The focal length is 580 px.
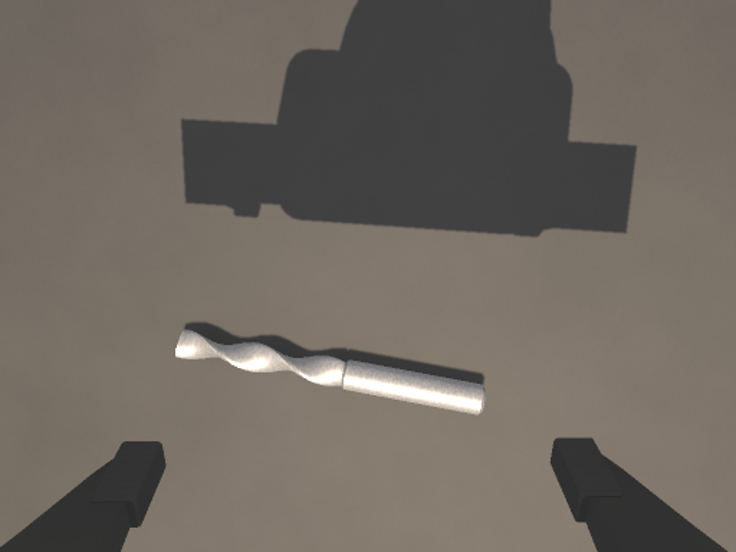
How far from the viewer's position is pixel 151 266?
8.86 inches

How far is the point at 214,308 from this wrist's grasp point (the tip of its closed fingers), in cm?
11.7

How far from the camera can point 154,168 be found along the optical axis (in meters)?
0.218

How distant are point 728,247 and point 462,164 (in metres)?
0.096

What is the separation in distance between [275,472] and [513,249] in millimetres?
129

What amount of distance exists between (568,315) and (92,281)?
0.183 metres

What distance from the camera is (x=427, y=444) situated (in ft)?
0.740

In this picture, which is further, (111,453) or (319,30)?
(111,453)

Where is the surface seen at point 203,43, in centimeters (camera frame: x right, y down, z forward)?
(-5.9, -8.3, 20.8)

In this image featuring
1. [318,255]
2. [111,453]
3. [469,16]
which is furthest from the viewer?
[111,453]

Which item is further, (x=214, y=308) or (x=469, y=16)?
(x=214, y=308)

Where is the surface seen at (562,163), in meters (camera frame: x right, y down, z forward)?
(0.068, -0.039, 0.201)

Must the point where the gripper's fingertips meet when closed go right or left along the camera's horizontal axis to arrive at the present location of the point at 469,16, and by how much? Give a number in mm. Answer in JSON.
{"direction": "right", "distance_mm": 36}

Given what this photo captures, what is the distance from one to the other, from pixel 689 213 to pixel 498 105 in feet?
0.248

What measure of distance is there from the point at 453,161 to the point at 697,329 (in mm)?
105

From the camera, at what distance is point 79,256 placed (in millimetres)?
228

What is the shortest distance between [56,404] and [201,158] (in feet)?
0.396

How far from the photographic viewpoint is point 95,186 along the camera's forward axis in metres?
0.222

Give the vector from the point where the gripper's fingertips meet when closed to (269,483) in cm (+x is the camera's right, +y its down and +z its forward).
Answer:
(-3.8, 4.6, 11.0)

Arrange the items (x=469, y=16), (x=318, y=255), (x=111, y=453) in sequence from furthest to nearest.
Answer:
(x=111, y=453)
(x=318, y=255)
(x=469, y=16)

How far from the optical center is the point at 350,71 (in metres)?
0.204

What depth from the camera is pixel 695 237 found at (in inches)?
7.91

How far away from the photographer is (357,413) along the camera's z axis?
0.227 metres

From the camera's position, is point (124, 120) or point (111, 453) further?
point (111, 453)

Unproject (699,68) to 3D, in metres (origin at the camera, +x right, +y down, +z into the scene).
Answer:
(0.109, -0.068, 0.191)

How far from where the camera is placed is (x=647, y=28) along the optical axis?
0.191 metres

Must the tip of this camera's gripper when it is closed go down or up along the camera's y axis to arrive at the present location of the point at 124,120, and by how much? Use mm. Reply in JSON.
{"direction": "up", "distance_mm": 96}
